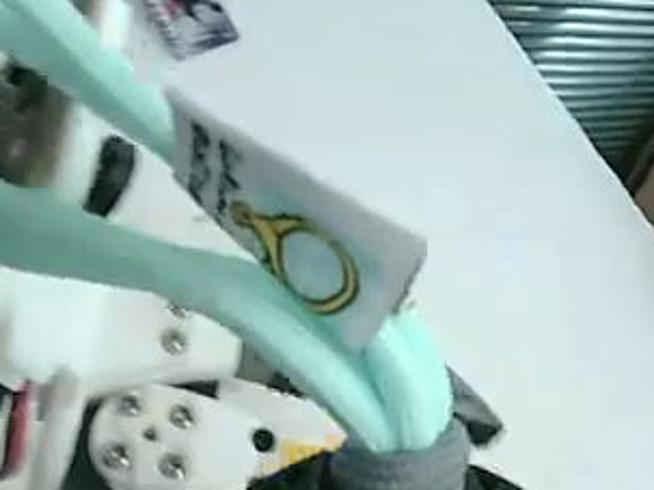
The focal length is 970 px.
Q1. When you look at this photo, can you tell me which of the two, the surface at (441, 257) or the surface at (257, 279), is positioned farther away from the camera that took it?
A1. the surface at (441, 257)

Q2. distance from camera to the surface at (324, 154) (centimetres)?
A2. 55.0 centimeters

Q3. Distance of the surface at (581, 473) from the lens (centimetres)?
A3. 46.6 centimeters

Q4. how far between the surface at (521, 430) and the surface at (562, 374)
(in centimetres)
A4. 5.0 centimeters

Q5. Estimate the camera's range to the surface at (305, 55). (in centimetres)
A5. 59.8 centimeters

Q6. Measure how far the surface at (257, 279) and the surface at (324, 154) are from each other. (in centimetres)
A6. 43.8 centimeters

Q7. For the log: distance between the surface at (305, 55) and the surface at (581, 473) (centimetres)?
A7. 29.6 centimeters

